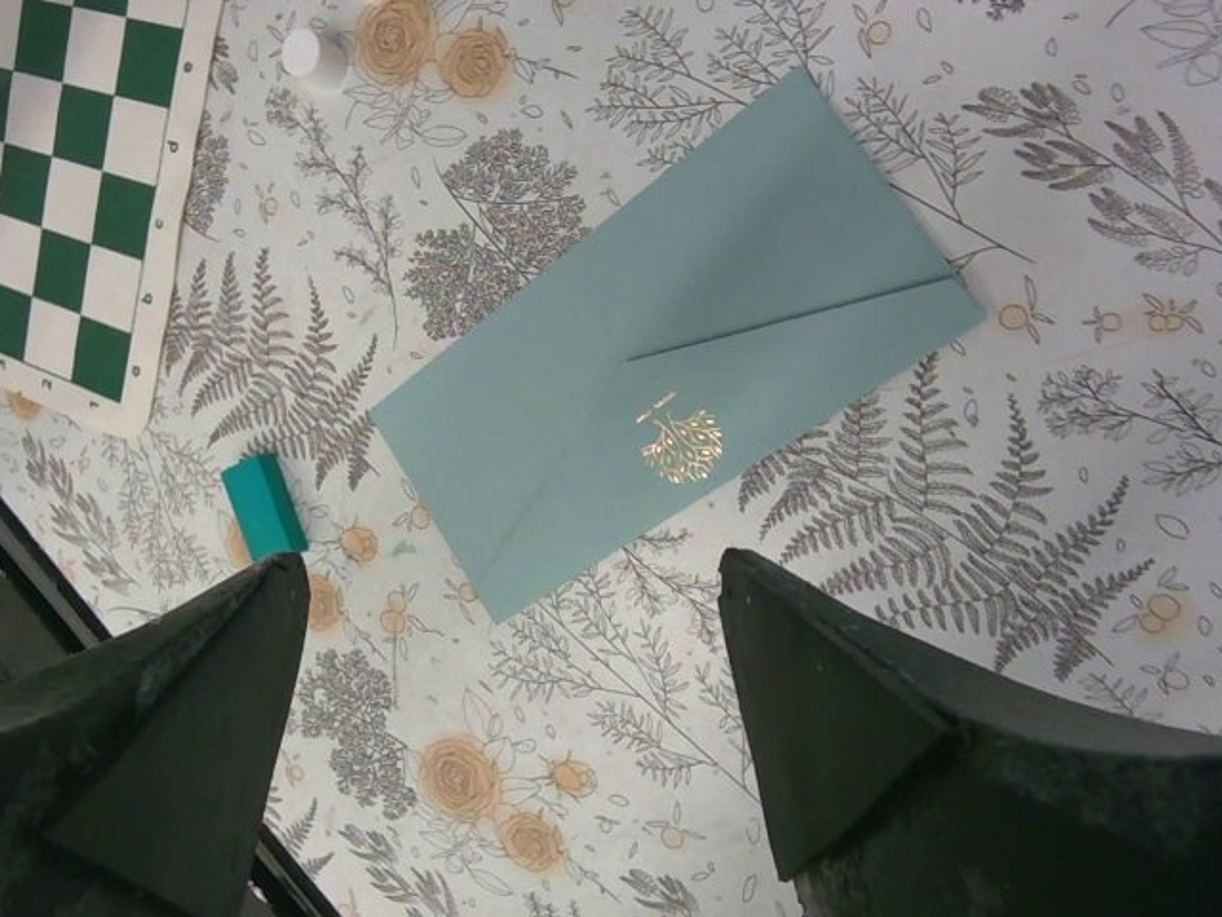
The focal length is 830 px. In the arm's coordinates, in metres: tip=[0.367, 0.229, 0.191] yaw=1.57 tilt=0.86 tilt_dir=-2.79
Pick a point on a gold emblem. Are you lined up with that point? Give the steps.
Gold emblem: at (678, 442)
Going straight down, the gripper lands at: (695, 475)
Error right in the picture ≈ -0.006 m
Error up in the picture ≈ 0.013 m
Picture right, in the arm's axes = (cos(yaw), sin(yaw)) = (cos(1.57), sin(1.57)) = (0.001, 1.000)
Picture up, in the arm's axes = (-sin(yaw), cos(yaw)) = (-1.000, 0.001)
Move = error right × picture right + error up × picture up = -0.006 × (0.001, 1.000) + 0.013 × (-1.000, 0.001) = (-0.013, -0.006) m
Goal = tip + move = (0.367, 0.229) + (-0.013, -0.006) = (0.354, 0.223) m
Length of the move = √((-0.013)² + (-0.006)²) = 0.014 m
Lined up (within 0.02 m)? 0.014 < 0.02, so yes
